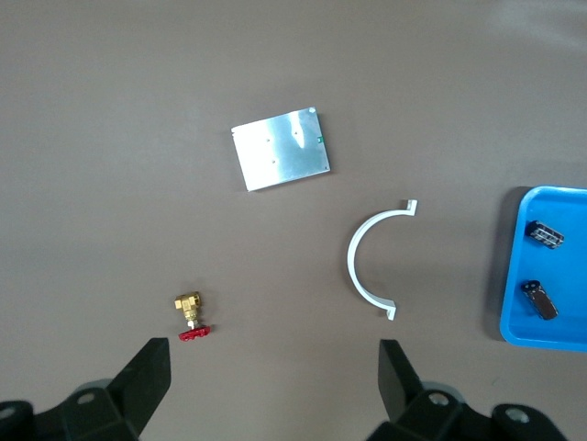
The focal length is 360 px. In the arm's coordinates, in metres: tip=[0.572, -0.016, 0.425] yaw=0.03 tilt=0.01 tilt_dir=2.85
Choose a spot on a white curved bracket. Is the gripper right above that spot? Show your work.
White curved bracket: pixel (383, 303)
Going straight down, the gripper lands at: (293, 239)
Offset right in the picture ≈ 0.146 m
Offset up in the picture ≈ -0.105 m
Picture right, in the arm's axes = (cos(yaw), sin(yaw)) = (cos(0.03), sin(0.03)) = (1.000, 0.030)
Picture up, in the arm's axes = (-sin(yaw), cos(yaw)) = (-0.030, 1.000)
Move = offset right × picture right + offset up × picture up = 0.146 × (1.000, 0.030) + (-0.105) × (-0.030, 1.000) = (0.149, -0.101) m
Target = tip + move = (0.572, -0.016) + (0.149, -0.101) = (0.721, -0.117) m
Distance to move = √(0.149² + (-0.101)²) = 0.180 m
Lined up (within 0.02 m)? 0.180 ≥ 0.02, so no
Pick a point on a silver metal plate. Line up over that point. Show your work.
Silver metal plate: pixel (280, 149)
Going straight down, the gripper lands at: (293, 239)
Offset right in the picture ≈ -0.017 m
Offset up in the picture ≈ 0.145 m
Picture right, in the arm's axes = (cos(yaw), sin(yaw)) = (cos(0.03), sin(0.03)) = (1.000, 0.030)
Picture up, in the arm's axes = (-sin(yaw), cos(yaw)) = (-0.030, 1.000)
Move = offset right × picture right + offset up × picture up = -0.017 × (1.000, 0.030) + 0.145 × (-0.030, 1.000) = (-0.021, 0.144) m
Target = tip + move = (0.572, -0.016) + (-0.021, 0.144) = (0.551, 0.128) m
Distance to move = √((-0.021)² + 0.144²) = 0.146 m
Lined up before the move (within 0.02 m)? 0.146 ≥ 0.02, so no
